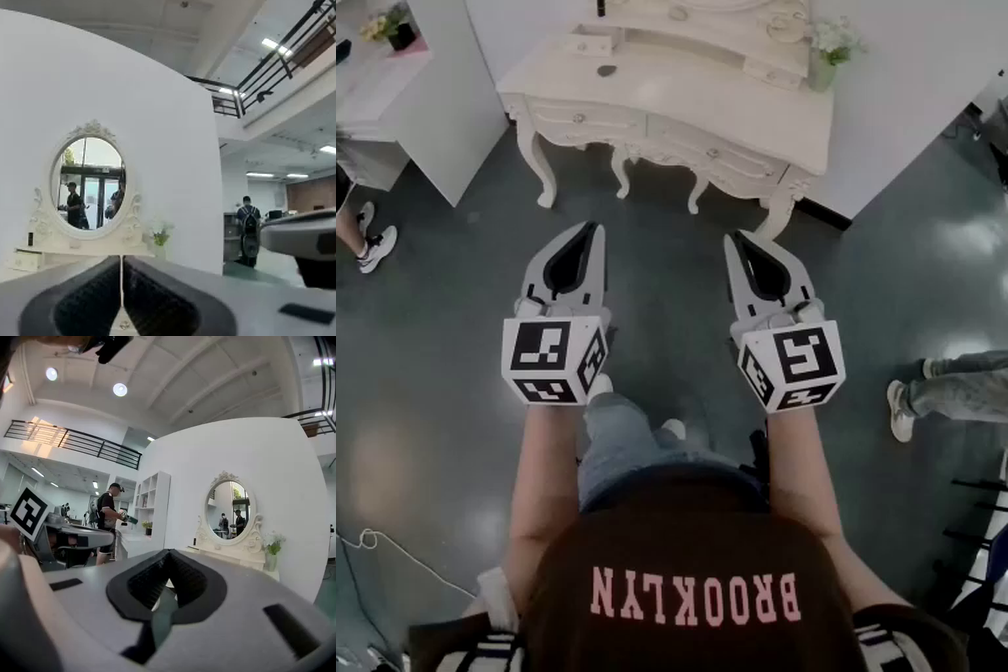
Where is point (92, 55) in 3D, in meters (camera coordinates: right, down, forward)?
(-0.555, -0.908, 1.169)

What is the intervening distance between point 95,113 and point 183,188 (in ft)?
2.461

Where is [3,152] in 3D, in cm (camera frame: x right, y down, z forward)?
(-104.1, -10.4, 81.0)

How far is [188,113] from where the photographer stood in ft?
4.237

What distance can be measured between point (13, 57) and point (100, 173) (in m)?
1.300

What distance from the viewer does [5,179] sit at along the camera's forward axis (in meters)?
0.786

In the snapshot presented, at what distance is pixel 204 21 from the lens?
4.364 m

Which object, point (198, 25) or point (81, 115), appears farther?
point (198, 25)

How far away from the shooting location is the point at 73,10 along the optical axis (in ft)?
10.495

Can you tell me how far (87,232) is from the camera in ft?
2.809

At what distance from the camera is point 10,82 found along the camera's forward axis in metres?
0.908

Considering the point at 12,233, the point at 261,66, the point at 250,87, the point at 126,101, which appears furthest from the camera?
the point at 250,87

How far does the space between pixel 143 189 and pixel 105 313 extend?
0.962 meters

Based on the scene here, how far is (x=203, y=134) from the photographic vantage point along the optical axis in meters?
1.289

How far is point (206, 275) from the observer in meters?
0.085

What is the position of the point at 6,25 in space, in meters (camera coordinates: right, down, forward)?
(-1.517, -1.508, 0.989)

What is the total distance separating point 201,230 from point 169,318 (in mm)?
1103

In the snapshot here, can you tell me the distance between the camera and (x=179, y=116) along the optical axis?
125.4cm

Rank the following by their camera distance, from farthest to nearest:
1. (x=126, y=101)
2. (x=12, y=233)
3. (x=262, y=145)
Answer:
(x=262, y=145) → (x=126, y=101) → (x=12, y=233)

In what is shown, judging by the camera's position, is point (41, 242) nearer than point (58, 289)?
No

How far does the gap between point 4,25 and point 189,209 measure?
245.1cm

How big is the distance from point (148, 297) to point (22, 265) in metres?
0.878

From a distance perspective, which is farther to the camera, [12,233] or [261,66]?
[261,66]
